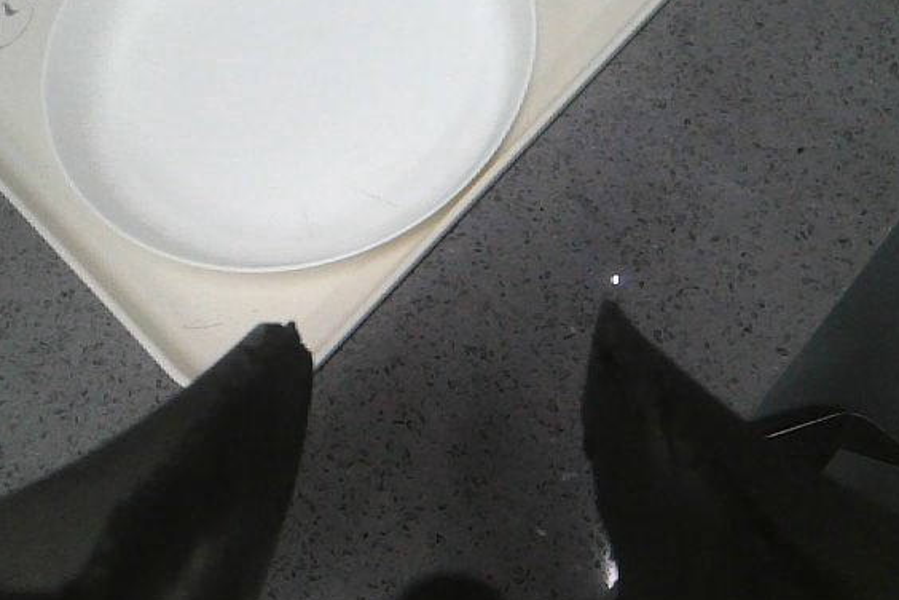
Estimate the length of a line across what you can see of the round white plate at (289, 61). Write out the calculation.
Real span ≈ 18.1 cm
Edge pixels: (47, 63), (531, 63)
Span in the image = 531 - 47 = 484 px
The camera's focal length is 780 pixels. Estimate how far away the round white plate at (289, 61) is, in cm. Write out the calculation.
Depth = focal length * real span / span in the image = 780 * 18.1 / 484 = 29.2 cm
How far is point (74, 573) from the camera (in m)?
0.061
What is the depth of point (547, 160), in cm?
28.4
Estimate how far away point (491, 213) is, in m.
0.278
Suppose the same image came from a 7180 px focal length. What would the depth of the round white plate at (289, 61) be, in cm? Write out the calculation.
Depth = focal length * real span / span in the image = 7180 * 18.1 / 484 = 268.5 cm
